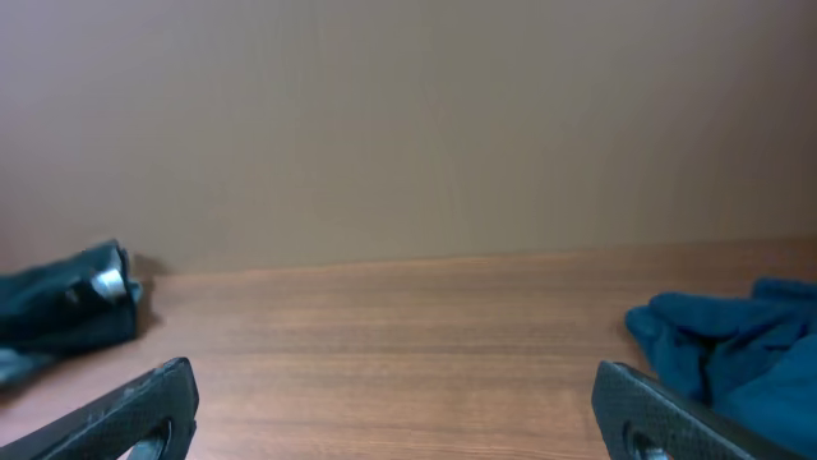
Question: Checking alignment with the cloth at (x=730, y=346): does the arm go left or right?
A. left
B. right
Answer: B.

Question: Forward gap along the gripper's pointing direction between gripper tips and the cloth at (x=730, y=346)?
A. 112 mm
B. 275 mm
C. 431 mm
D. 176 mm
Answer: D.

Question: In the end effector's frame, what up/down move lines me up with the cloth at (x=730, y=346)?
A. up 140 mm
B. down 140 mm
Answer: B.

